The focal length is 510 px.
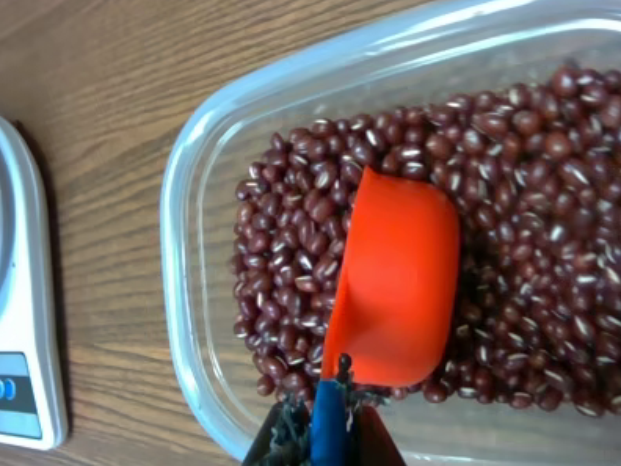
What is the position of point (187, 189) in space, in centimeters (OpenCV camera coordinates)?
(-3.8, -1.4, 16.3)

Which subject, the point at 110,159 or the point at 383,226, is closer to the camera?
the point at 383,226

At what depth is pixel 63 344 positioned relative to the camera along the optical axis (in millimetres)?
327

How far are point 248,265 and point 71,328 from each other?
20.6 cm

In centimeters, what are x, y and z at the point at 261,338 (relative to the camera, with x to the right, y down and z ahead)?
(-1.6, 3.4, 16.5)

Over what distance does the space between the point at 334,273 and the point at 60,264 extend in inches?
9.62

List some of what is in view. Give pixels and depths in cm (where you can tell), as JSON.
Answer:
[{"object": "clear tub", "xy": [472, 233]}, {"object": "orange-red scoop", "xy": [391, 284], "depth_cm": 12.6}]

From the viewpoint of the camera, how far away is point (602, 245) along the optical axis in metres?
0.129

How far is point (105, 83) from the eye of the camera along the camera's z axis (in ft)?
1.000

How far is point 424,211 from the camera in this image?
13.3cm

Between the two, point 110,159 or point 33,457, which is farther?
point 33,457

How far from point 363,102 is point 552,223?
6.2cm

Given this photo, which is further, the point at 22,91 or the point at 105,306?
the point at 22,91

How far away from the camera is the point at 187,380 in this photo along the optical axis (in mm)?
159

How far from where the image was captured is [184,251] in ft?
0.535

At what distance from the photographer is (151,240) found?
28.2 cm

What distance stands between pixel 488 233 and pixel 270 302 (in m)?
0.070

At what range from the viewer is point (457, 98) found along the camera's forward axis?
0.143 metres
